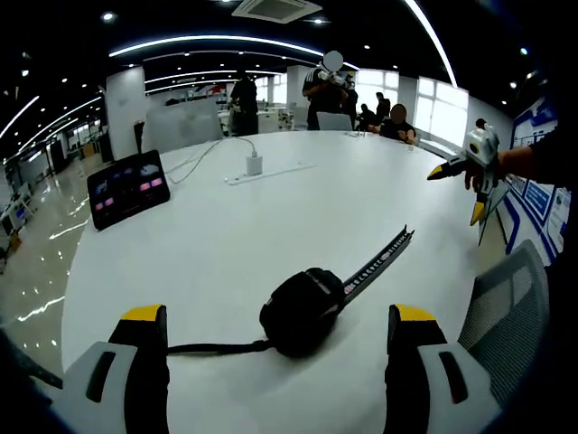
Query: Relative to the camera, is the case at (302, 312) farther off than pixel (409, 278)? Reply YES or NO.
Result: NO
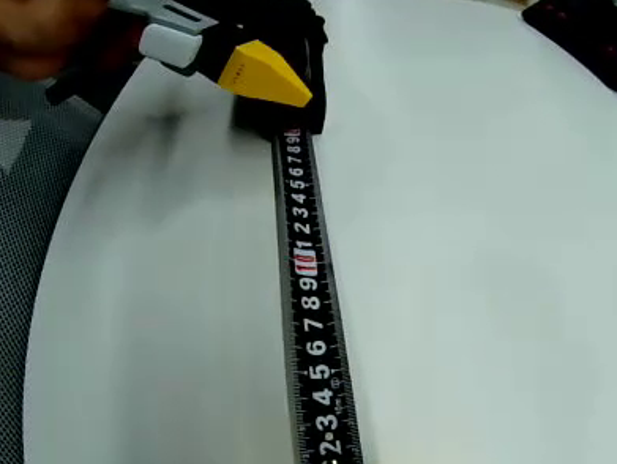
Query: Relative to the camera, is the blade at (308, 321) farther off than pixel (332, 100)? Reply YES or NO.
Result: NO
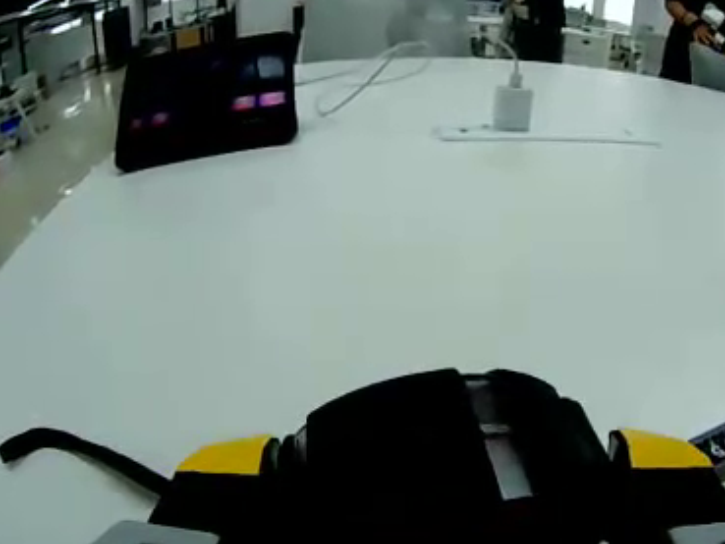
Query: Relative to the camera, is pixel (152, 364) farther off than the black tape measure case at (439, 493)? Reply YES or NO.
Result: YES
